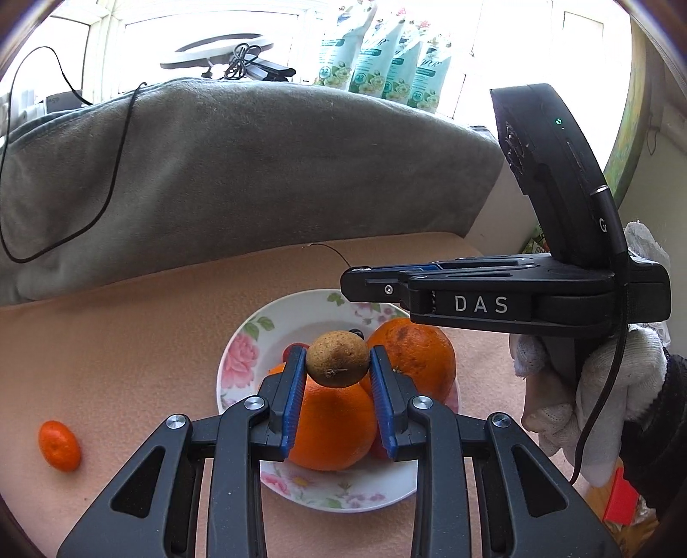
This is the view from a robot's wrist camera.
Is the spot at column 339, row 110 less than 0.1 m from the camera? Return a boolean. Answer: False
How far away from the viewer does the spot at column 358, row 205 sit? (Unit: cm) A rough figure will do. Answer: About 30 cm
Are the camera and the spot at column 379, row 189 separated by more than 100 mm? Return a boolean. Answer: True
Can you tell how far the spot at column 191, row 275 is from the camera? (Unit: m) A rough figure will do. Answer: About 0.24 m
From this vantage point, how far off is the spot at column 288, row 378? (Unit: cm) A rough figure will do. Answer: About 9 cm
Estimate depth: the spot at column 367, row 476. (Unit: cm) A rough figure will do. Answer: About 14 cm
